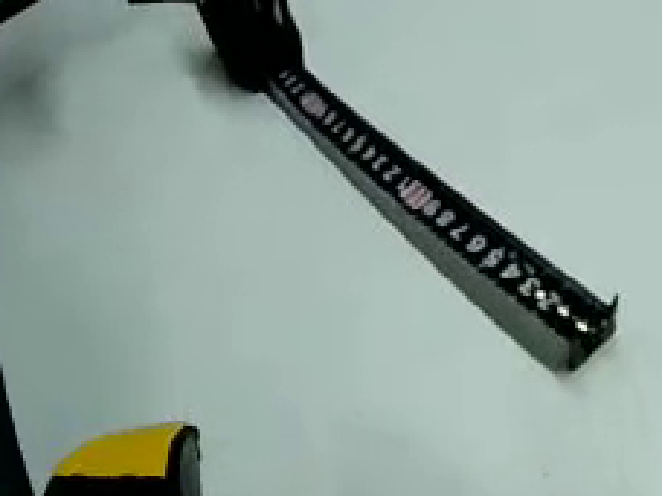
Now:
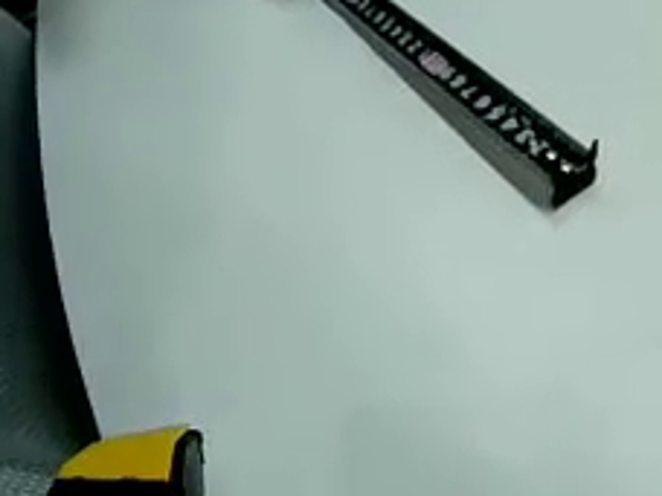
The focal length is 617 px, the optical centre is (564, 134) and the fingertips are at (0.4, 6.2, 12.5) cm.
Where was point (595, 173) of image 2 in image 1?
[613, 328]
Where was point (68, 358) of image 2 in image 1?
[22, 492]
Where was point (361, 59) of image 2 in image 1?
[330, 184]
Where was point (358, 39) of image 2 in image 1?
[325, 160]
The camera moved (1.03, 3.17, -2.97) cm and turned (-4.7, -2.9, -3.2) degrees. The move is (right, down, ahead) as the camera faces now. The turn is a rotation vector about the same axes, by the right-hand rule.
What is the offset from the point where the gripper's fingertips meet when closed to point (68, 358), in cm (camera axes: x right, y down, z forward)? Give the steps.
Same point in image 1: (22, 492)
Lens distortion: too large to triangulate
Estimated depth ~ 17.6 cm
Right of the camera ~ -19.9 cm
Down from the camera ~ 9.0 cm
Offset = (right, down, depth) - fingertips = (-19.9, 9.0, 17.6) - (0.4, 6.2, 12.5) = (-20.3, 2.8, 5.1) cm
Between the fingers? no
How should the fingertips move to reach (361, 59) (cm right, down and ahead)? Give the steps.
Same point in image 1: (330, 184)
Lens distortion: too large to triangulate
Estimated depth ~ 30.3 cm
Right of the camera ~ -10.4 cm
Down from the camera ~ -3.8 cm
Offset = (right, down, depth) - fingertips = (-10.4, -3.8, 30.3) - (0.4, 6.2, 12.5) = (-10.8, -10.0, 17.8) cm
Between the fingers? no
